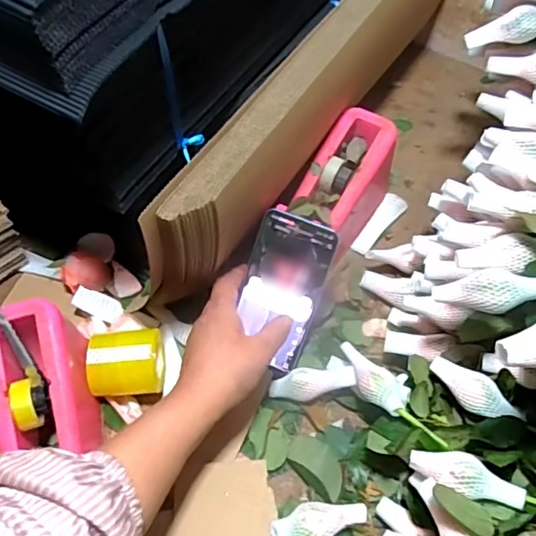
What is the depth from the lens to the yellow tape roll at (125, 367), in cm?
50.9
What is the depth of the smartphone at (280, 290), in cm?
52.4
